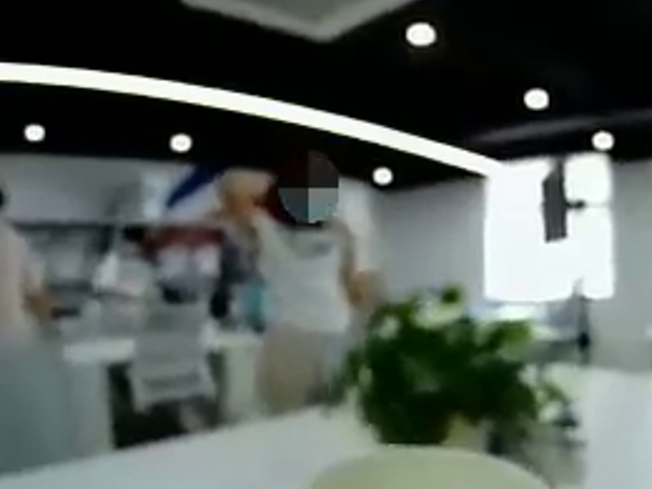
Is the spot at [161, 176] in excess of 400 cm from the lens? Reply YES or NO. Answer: YES.
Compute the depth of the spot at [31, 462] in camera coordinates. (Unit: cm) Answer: Looks like 92.1 cm.
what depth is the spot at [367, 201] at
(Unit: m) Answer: I'd say 7.172 m.
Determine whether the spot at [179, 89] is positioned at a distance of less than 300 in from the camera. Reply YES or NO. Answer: YES.
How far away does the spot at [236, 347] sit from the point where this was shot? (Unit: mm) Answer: Depth: 3162 mm.
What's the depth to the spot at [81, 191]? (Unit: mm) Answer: Somewhere near 5091 mm.
